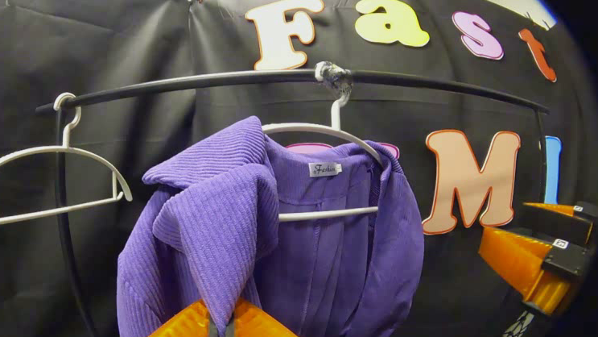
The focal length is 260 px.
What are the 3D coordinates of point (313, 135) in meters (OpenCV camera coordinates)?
(0.042, -0.099, 0.697)

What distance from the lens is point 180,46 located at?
791 millimetres

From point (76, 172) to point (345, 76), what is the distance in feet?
1.775

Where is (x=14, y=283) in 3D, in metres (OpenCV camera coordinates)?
(-0.533, 0.271, 0.215)

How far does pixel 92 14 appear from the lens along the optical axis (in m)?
0.415

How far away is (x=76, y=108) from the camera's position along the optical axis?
256mm

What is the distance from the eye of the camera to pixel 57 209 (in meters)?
0.218

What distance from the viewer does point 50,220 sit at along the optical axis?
0.326 m

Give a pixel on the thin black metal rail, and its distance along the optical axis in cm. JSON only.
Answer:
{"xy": [207, 79], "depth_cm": 26.7}

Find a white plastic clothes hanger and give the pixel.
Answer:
(33, 177)

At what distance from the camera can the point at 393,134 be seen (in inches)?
24.59

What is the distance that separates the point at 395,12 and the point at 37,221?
113.6 cm

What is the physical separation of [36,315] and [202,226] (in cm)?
58.6

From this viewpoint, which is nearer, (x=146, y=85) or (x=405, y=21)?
(x=146, y=85)

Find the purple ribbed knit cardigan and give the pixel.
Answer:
(263, 238)

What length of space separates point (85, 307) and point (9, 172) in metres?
0.330

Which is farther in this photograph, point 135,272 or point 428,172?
point 428,172

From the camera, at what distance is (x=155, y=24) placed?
672 millimetres

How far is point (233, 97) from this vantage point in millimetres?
764

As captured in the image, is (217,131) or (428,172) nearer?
(428,172)
